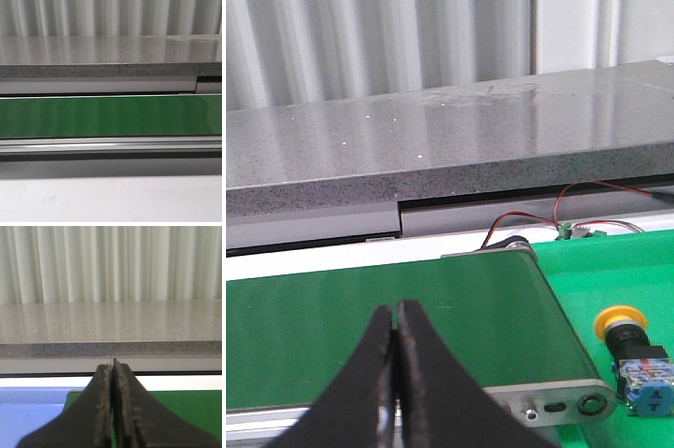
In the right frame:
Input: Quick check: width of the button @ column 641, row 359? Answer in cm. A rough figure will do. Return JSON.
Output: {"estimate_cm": 4}
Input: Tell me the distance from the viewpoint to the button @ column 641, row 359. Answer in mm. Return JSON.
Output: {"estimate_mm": 319}
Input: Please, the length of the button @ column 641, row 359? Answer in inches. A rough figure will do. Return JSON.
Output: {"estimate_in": 3}
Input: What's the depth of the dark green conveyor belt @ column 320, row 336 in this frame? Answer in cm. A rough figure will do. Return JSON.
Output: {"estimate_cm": 32}
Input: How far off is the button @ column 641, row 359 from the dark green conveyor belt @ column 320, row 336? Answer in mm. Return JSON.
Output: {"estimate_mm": 222}
